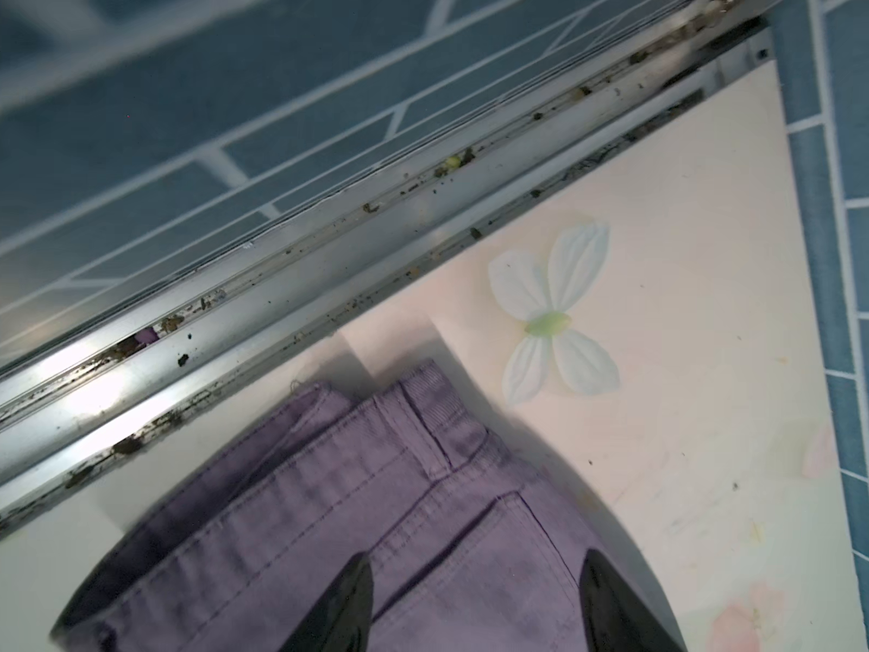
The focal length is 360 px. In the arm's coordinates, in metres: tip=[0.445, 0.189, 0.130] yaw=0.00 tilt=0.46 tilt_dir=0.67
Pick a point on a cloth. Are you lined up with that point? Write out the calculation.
Cloth: at (388, 476)
Going straight down, the gripper lands at: (400, 421)
Gap right in the picture ≈ -0.007 m
Gap up in the picture ≈ -0.027 m
Picture right, in the arm's axes = (cos(yaw), sin(yaw)) = (cos(0.00), sin(0.00)) = (1.000, 0.000)
Picture up, in the arm's axes = (-sin(yaw), cos(yaw)) = (0.000, 1.000)
Move = gap right × picture right + gap up × picture up = -0.007 × (1.000, 0.000) + (-0.027) × (0.000, 1.000) = (-0.007, -0.027) m
Target = tip + move = (0.445, 0.189) + (-0.007, -0.027) = (0.438, 0.162) m
Length of the move = √((-0.007)² + (-0.027)²) = 0.028 m
Lined up (within 0.02 m)? 0.028 ≥ 0.02, so no
